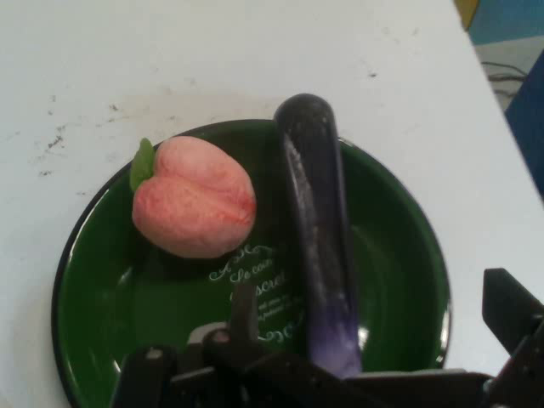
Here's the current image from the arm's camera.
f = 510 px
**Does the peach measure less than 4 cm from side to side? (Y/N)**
N

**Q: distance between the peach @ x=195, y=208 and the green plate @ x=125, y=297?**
7.3 cm

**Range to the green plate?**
31.1 cm

